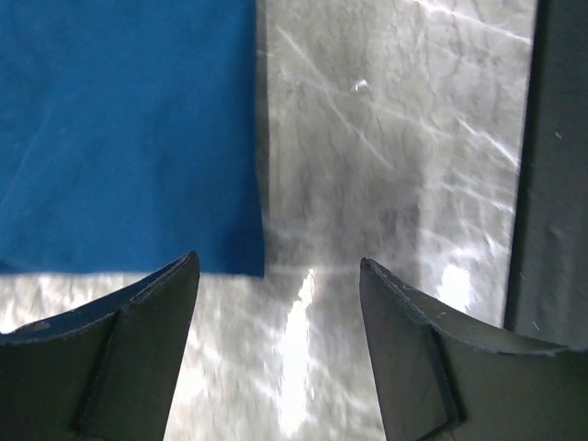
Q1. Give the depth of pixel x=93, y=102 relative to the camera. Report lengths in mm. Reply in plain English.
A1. I'd say 209 mm.

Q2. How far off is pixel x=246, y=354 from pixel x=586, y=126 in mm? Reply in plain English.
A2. My estimate is 193 mm.

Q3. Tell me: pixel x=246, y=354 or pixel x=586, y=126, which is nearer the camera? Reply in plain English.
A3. Pixel x=586, y=126 is closest.

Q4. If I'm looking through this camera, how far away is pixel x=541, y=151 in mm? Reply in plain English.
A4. Approximately 157 mm.

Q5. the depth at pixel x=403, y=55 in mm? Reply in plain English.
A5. I'd say 169 mm.

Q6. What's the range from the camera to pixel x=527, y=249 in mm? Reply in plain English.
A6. About 160 mm.

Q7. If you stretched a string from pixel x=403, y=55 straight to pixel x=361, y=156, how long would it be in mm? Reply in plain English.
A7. roughly 51 mm

